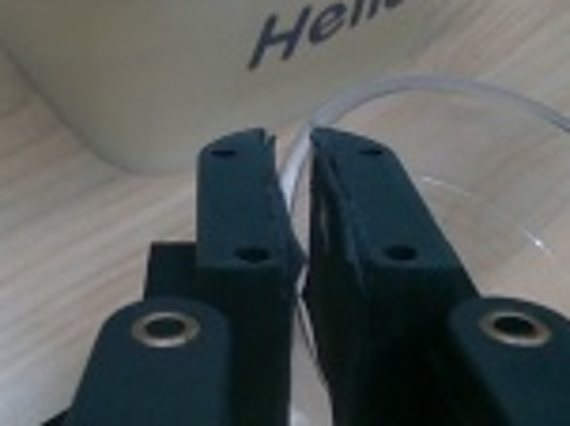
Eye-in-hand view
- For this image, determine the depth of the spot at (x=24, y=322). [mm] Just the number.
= 213
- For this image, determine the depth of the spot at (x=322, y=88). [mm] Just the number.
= 275
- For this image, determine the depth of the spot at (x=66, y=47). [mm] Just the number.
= 225
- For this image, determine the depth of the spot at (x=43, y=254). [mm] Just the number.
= 227
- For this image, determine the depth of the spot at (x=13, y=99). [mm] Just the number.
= 258
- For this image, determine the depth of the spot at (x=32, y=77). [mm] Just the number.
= 258
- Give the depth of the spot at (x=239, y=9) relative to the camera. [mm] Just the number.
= 209
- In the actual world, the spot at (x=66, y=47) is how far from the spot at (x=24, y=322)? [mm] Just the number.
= 77
